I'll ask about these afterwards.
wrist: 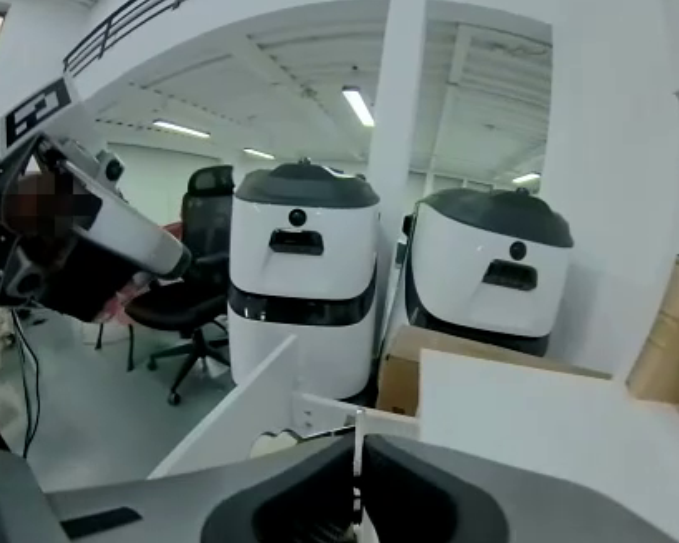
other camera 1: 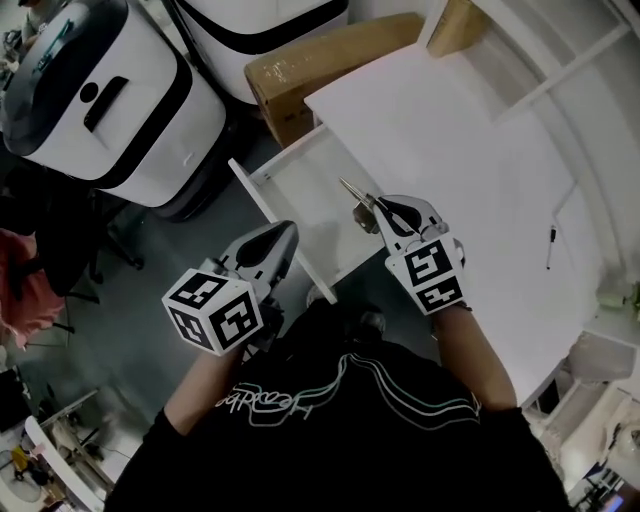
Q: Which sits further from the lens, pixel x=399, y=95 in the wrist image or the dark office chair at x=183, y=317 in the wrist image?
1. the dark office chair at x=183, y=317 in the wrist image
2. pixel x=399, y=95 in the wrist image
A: 2
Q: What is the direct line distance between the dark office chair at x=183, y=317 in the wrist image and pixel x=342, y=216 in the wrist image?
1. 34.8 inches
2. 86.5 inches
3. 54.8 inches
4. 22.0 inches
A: 1
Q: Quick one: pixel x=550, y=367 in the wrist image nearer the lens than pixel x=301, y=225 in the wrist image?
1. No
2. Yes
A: 2
